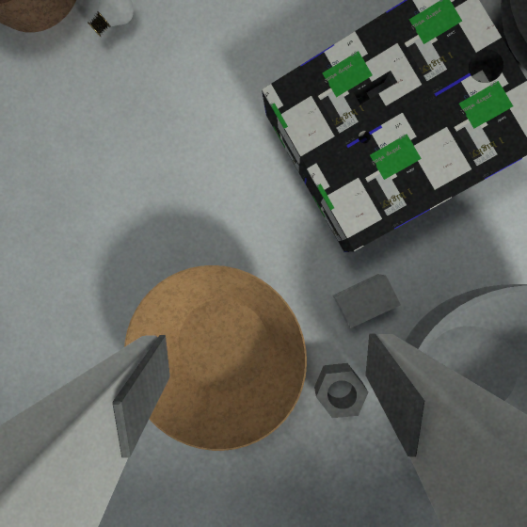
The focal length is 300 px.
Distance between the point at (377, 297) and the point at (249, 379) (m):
0.137
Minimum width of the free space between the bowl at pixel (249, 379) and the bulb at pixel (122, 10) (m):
0.236
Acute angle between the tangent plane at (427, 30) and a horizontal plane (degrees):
0
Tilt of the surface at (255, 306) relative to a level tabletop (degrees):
46
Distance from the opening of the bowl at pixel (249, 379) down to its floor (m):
0.037
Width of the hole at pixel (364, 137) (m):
0.009
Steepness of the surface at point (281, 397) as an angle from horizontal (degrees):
51
